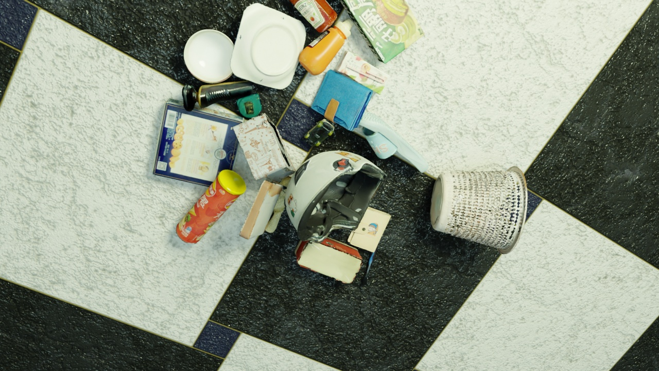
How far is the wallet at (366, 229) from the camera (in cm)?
128.0
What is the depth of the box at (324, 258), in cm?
126.5
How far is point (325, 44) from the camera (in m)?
1.042
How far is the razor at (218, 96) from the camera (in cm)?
107.0
